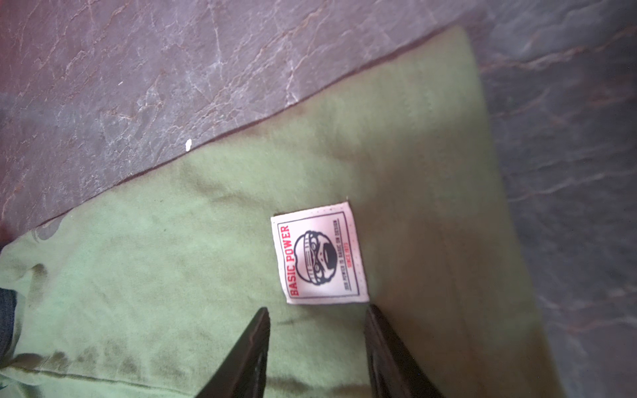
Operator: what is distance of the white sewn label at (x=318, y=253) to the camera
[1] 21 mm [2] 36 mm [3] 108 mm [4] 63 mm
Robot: [3]
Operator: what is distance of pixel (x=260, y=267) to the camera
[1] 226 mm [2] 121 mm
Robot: [2]
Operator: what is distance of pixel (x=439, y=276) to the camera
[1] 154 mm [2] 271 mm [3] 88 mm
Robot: [3]
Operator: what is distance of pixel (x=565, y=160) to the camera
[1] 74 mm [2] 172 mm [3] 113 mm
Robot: [1]
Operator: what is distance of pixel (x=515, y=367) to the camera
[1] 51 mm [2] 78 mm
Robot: [2]
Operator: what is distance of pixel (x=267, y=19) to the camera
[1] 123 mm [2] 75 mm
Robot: [1]
